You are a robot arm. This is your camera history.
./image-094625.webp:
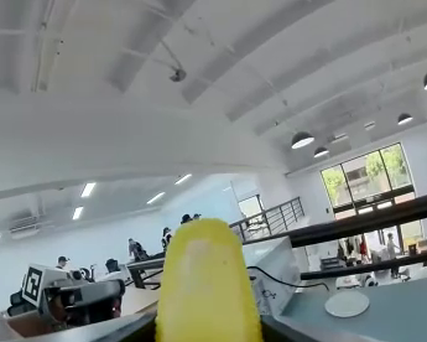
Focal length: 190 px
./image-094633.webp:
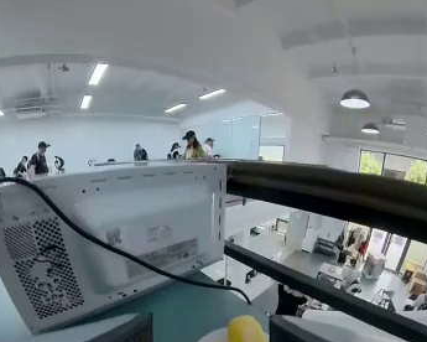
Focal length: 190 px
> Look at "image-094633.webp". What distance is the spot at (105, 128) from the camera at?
5.57 meters.
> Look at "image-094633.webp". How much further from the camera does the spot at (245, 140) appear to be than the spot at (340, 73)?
1.42 meters farther.
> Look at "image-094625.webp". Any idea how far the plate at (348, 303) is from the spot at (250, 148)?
I'd say 5.00 meters.
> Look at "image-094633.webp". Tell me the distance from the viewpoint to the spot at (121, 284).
It's about 0.26 meters away.
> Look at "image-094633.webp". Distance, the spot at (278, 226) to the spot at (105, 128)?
approx 6.56 meters
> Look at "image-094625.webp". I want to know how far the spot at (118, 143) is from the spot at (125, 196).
approx 3.57 meters
